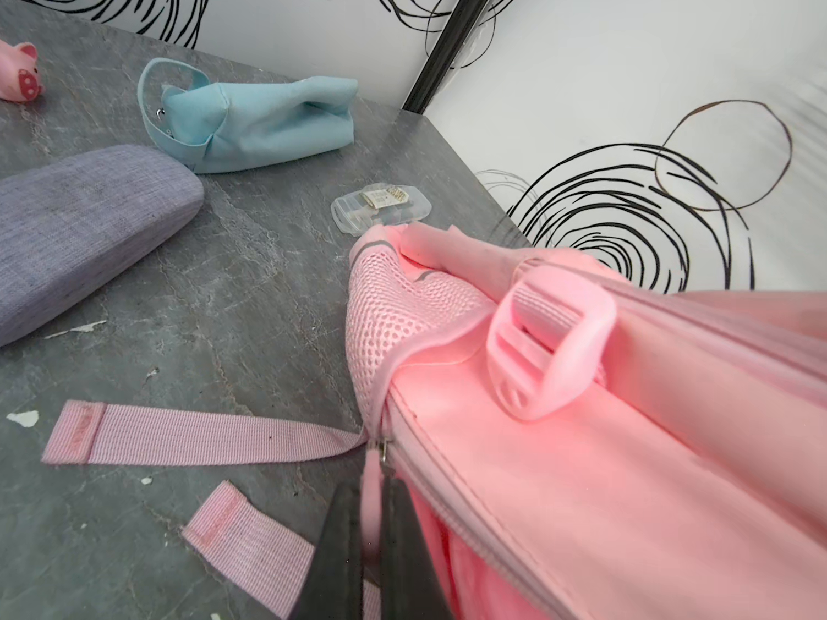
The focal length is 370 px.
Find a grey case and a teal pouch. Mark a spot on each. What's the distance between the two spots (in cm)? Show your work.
Grey case: pixel (16, 246), depth ≈ 16.3 cm
Teal pouch: pixel (251, 120), depth ≈ 27.1 cm
Gap across the image ≈ 12.1 cm
Depth gap = 27.1 − 16.3 = 10.8 cm
Distance = √(gap across the image² + depth gap²) = √(12.1² + 10.8²) = 16.2 cm
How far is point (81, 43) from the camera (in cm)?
32.6
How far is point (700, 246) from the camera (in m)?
0.46
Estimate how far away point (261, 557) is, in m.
0.17
